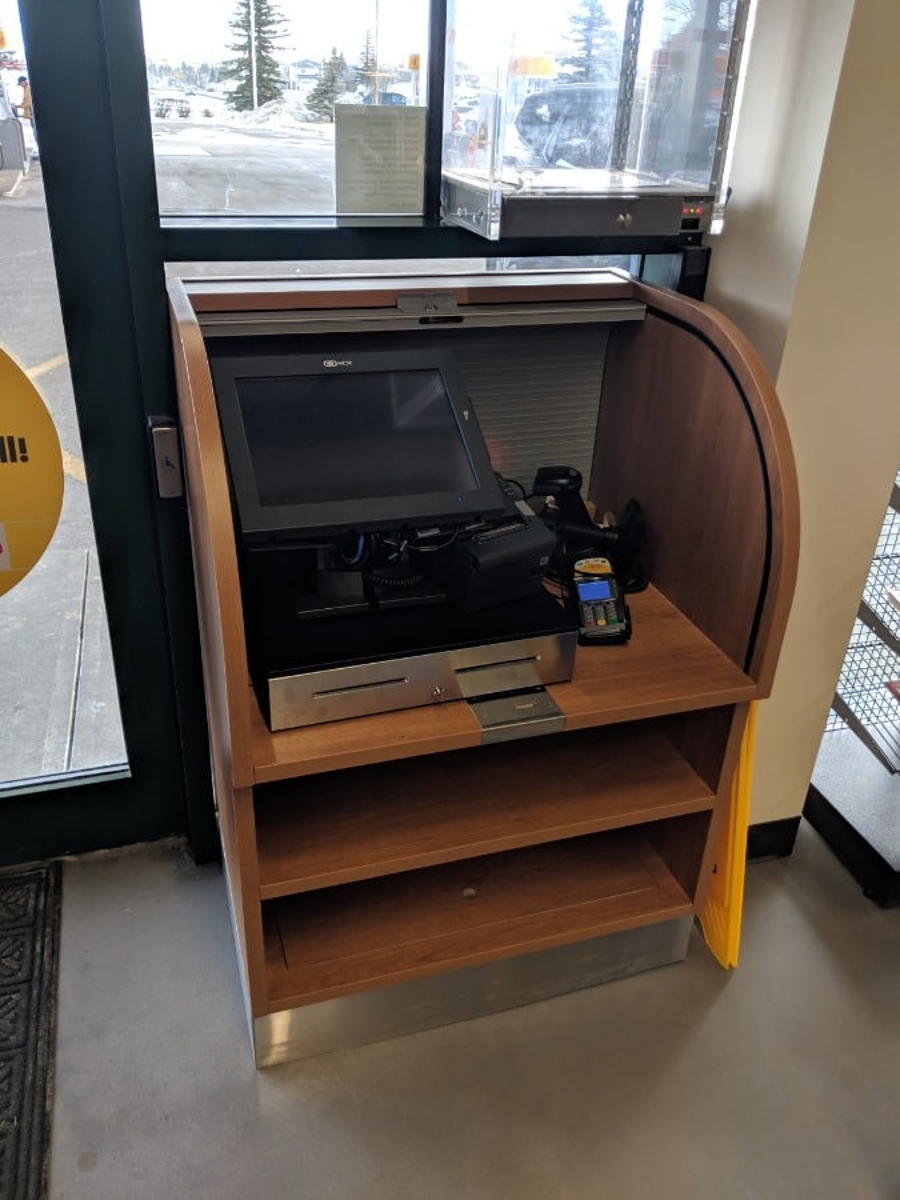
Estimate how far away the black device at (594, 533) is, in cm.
180.1
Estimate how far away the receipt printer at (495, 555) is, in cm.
147.6
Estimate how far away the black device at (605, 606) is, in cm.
162.4
